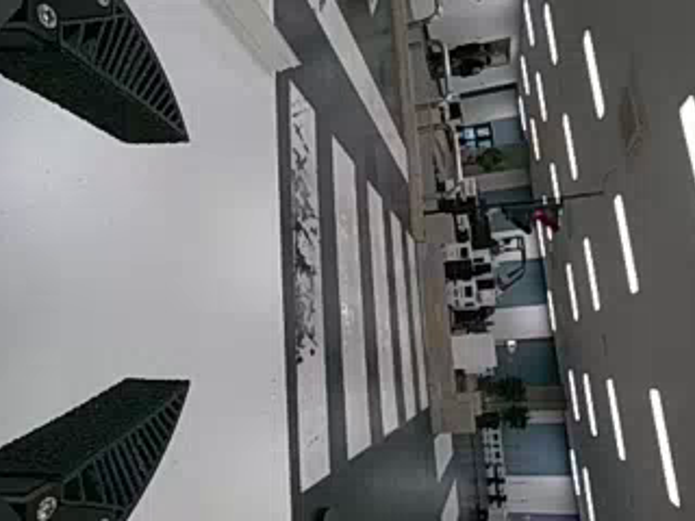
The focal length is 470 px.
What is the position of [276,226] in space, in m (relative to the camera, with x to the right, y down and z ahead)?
(-0.091, -0.043, 0.612)

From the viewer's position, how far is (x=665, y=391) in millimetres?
5052

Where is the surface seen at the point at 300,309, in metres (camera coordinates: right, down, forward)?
(-0.250, 0.262, 2.533)

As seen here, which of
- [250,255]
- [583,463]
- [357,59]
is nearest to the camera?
[250,255]

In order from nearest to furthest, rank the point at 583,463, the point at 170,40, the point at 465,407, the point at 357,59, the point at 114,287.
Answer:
the point at 114,287 < the point at 170,40 < the point at 357,59 < the point at 465,407 < the point at 583,463

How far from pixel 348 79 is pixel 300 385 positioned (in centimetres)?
282.4

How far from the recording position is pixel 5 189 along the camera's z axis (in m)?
0.275

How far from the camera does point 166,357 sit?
1.272ft

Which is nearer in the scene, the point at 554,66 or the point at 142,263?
the point at 142,263

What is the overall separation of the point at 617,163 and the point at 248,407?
6529 mm

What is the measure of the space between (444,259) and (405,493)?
17.411 feet

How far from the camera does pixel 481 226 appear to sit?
9769mm

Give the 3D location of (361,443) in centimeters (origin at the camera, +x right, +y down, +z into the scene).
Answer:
(9.8, 127.8, 327.8)

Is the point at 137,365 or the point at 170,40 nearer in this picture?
the point at 137,365

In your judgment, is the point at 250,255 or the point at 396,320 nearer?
the point at 250,255

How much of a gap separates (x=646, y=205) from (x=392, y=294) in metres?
2.954

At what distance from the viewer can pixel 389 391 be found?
13.714 feet

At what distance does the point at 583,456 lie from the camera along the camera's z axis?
10804mm

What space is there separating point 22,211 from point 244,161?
0.957 ft

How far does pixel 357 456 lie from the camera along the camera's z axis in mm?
3141

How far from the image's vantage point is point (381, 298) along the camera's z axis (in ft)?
14.093

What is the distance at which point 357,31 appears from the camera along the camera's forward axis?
4688 millimetres

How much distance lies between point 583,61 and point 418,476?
20.735 ft
